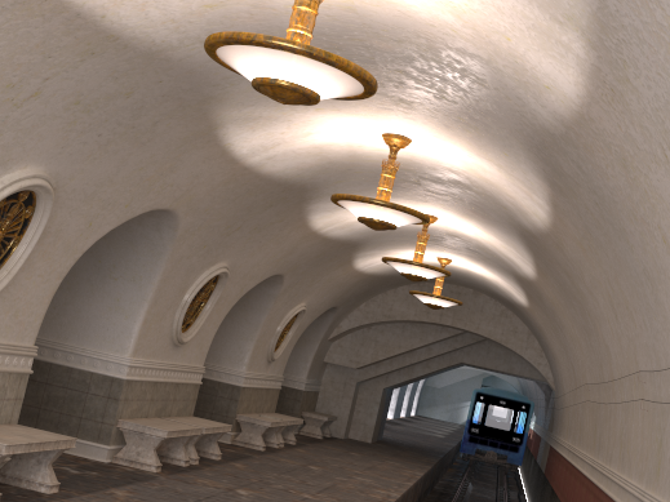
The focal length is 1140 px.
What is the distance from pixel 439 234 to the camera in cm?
1785

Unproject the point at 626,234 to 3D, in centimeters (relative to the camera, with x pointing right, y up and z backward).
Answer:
(208, 12, -804)

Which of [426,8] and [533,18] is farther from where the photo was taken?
[426,8]

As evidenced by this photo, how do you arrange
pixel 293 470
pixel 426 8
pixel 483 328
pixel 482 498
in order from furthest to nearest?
1. pixel 482 498
2. pixel 483 328
3. pixel 293 470
4. pixel 426 8

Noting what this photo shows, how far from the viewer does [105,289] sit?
1353 cm

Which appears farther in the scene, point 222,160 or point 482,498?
point 482,498

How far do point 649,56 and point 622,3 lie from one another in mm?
302

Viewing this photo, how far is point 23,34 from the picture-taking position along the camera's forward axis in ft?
24.4

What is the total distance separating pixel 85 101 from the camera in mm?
8796

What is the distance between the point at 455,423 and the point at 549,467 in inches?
1477

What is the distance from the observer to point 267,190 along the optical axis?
1343 cm

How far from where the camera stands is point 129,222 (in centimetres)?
1290

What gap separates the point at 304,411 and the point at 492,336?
456 cm

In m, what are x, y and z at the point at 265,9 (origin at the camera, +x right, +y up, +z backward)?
(-0.47, 1.65, -8.03)

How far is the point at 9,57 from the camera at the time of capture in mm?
7612

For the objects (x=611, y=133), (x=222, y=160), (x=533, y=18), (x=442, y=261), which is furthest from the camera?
(x=442, y=261)

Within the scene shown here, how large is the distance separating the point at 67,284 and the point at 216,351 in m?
6.08

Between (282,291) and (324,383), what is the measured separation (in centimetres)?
886

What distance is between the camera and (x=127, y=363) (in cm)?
1343

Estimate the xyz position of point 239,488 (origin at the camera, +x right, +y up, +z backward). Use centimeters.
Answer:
(-112, -280, -1354)

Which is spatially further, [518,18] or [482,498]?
[482,498]

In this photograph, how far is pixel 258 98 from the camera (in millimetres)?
10135

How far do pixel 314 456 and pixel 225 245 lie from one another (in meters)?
7.04
